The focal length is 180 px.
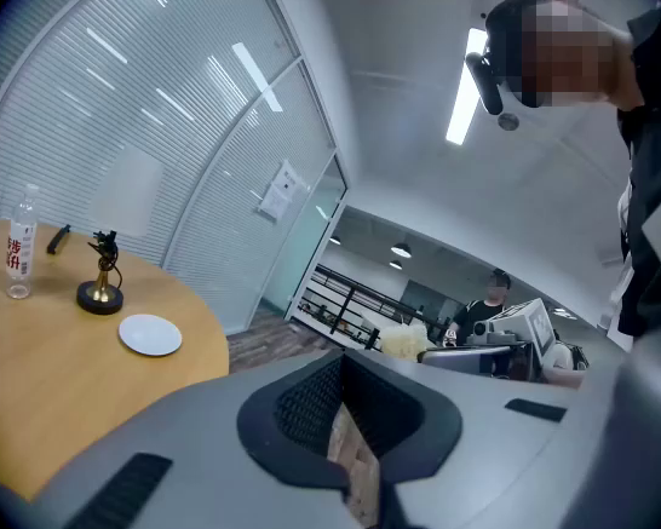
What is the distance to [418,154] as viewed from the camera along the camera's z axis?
2.18m

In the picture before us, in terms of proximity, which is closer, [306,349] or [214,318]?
[214,318]

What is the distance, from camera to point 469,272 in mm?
3632

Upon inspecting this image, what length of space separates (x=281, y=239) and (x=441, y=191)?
259.4 centimetres

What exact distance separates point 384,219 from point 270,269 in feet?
6.46

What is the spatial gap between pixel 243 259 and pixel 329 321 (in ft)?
7.71

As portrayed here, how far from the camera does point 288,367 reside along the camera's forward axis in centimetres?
8.6

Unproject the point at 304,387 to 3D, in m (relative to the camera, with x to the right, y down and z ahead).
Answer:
(-0.012, 0.056, 0.074)

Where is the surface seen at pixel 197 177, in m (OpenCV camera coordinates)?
(-0.791, -0.506, 0.890)

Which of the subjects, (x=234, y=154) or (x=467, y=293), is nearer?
(x=234, y=154)

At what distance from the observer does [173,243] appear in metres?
0.92

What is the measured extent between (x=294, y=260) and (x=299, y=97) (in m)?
1.97

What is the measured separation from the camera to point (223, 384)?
0.07m

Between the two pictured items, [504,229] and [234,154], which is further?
[504,229]

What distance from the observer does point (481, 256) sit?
2.42 m

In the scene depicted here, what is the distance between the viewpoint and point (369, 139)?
233.3 centimetres

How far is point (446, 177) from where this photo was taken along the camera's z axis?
89.13 inches

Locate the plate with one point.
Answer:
[149,335]
